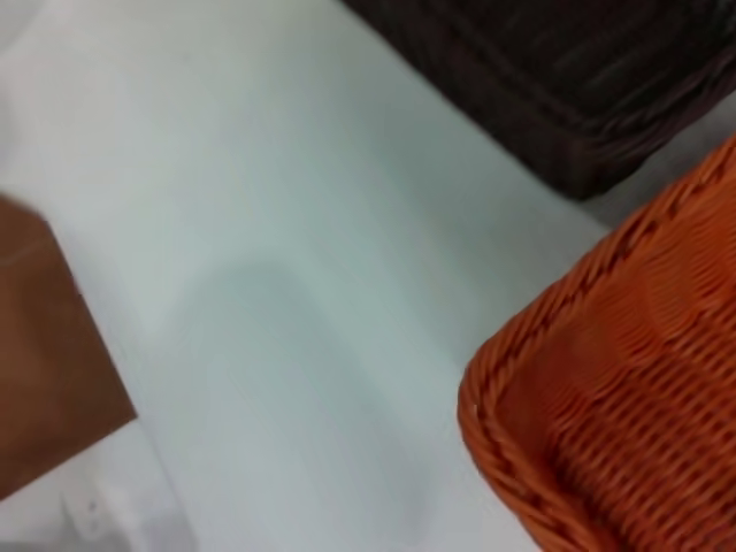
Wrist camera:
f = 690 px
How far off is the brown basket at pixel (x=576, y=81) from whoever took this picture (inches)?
15.4 in
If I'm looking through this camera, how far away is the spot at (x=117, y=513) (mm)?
336 mm
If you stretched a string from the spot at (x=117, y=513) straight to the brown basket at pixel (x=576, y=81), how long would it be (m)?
0.329 m
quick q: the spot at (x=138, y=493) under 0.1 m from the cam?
no
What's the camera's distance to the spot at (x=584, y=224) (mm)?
367 mm
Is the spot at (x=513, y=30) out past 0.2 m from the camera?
yes
